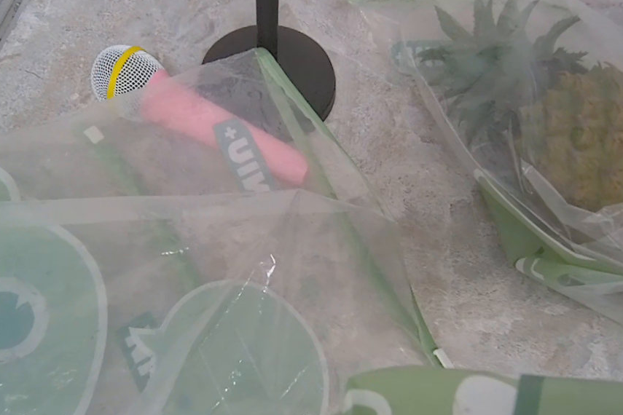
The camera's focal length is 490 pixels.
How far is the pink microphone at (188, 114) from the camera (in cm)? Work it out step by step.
Physical size: about 17.3 cm
Endpoints: (96, 59), (303, 183)
Size in pixels = sqrt((303 - 96)^2 + (183 - 59)^2) = 241 px
Distance = focal length * physical size / size in pixels = 490 * 17.3 / 241 = 35.2 cm
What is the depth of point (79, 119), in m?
0.370
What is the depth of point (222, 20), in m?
0.439
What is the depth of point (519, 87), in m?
0.314
